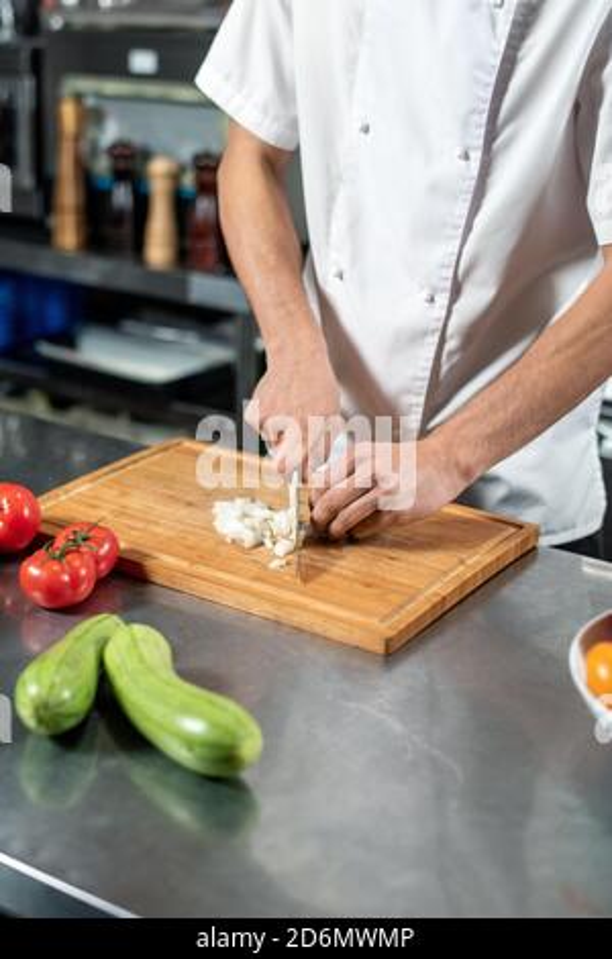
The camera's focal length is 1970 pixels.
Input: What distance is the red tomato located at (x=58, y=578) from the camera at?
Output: 179 centimeters.
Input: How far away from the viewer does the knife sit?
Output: 197 centimeters.
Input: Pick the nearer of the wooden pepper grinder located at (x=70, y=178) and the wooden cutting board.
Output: The wooden cutting board.
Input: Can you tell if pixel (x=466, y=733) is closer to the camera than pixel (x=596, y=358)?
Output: Yep.
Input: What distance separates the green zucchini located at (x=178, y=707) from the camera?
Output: 157 centimeters.
